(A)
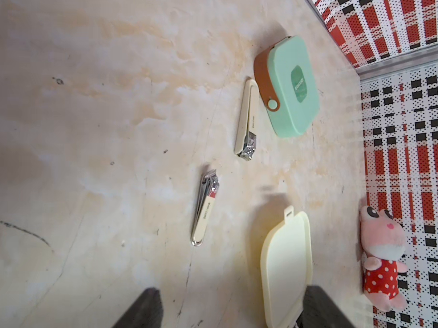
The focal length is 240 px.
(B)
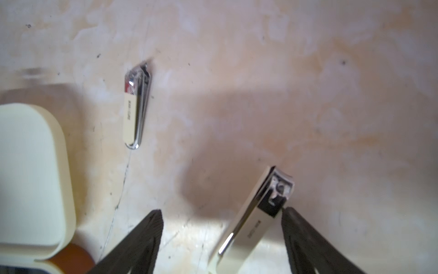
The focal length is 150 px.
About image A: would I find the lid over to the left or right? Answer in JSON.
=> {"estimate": "right"}
